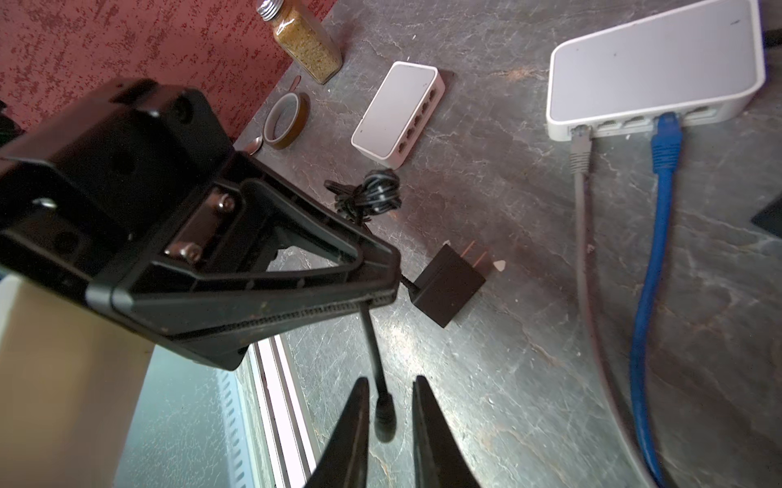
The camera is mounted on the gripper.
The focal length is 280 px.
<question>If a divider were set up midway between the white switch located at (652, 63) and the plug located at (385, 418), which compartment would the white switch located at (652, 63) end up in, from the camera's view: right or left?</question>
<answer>right</answer>
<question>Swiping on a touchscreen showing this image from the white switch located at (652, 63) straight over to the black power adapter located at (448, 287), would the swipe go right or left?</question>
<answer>left</answer>
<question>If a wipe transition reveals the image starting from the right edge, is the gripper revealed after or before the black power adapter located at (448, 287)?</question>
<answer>after</answer>
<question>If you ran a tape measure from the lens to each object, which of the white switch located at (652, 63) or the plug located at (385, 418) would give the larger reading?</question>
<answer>the white switch</answer>
